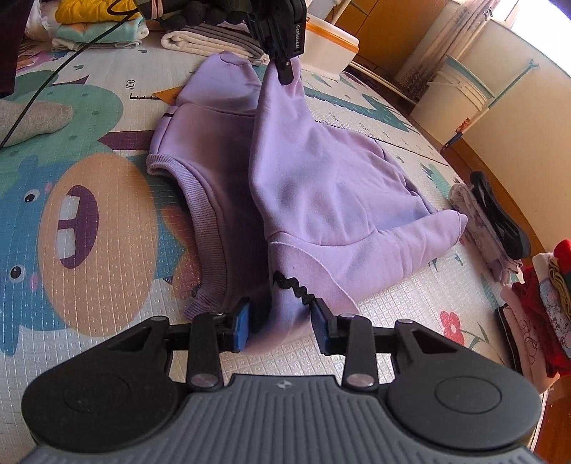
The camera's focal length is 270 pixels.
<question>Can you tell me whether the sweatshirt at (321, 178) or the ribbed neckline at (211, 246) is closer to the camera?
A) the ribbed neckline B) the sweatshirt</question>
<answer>A</answer>
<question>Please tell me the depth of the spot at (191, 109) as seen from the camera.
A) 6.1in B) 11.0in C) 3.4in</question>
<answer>B</answer>
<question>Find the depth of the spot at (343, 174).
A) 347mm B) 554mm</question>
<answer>A</answer>
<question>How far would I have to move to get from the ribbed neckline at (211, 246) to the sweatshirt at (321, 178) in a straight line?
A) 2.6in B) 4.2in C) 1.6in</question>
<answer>B</answer>
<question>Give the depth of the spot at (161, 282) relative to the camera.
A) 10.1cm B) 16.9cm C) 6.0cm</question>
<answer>B</answer>
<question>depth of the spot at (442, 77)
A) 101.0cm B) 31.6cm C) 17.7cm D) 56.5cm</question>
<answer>A</answer>
